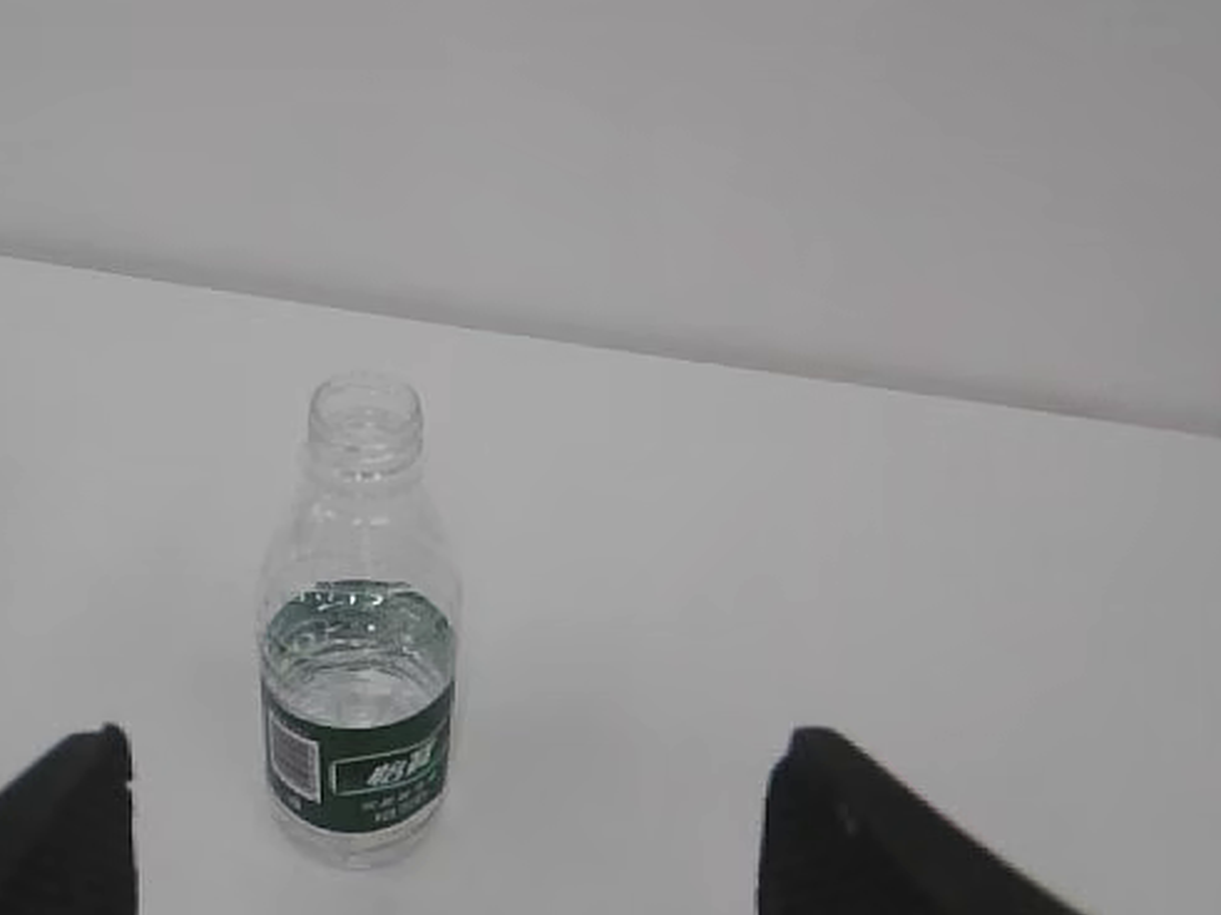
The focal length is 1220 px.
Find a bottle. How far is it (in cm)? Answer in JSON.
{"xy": [359, 600], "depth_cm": 33.3}
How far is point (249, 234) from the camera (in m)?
0.650
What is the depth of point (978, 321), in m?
0.607
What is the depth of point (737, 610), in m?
0.499
